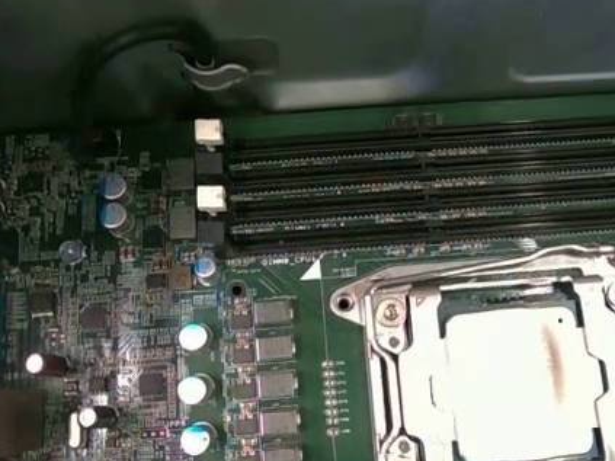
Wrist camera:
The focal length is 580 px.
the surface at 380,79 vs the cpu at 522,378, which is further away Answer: The surface at 380,79 is deeper.
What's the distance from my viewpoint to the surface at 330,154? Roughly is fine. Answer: Maybe 183 millimeters.
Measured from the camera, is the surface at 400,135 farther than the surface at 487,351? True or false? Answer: true
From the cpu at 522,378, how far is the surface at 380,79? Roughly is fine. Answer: Just about 99 millimeters.
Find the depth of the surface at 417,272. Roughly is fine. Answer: 172 millimeters from the camera.
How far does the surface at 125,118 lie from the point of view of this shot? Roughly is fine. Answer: About 189 millimeters from the camera.
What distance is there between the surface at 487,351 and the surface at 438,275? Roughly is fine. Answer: Roughly 26 millimeters.
